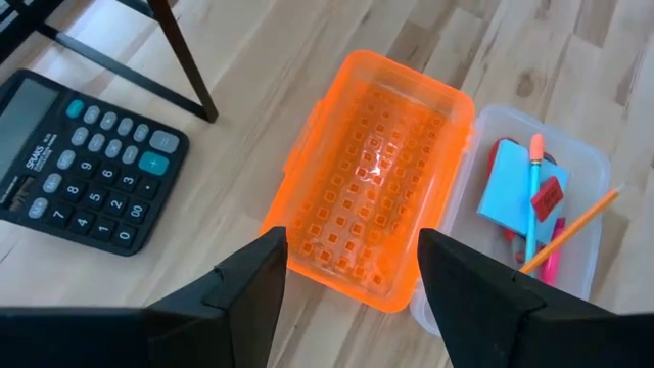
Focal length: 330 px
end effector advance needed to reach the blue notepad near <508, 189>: 19.0cm
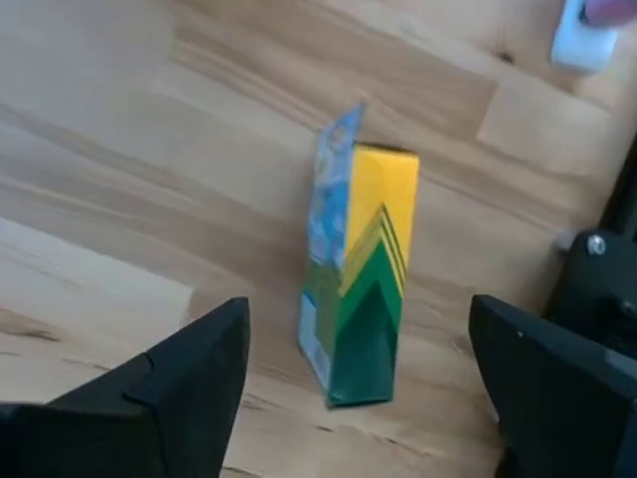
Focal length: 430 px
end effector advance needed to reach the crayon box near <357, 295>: 4.6cm
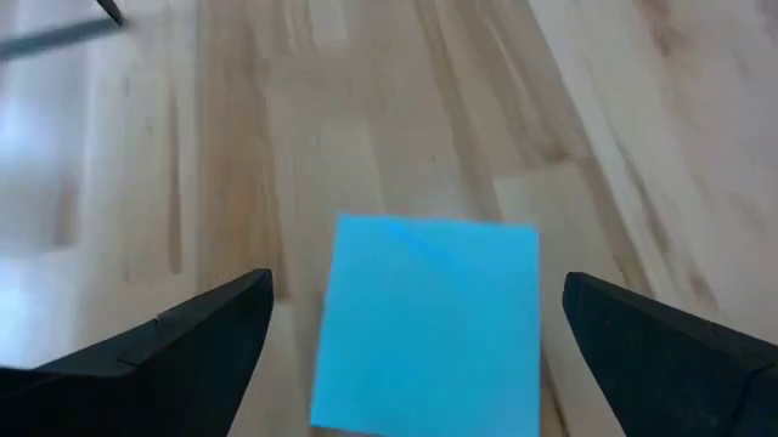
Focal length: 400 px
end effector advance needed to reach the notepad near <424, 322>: 2.5cm
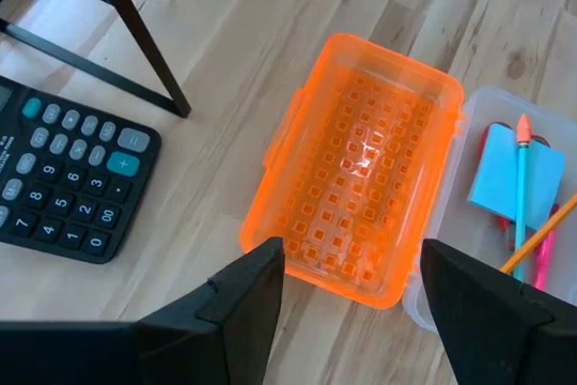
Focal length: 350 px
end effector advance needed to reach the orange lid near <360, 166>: 21.4cm
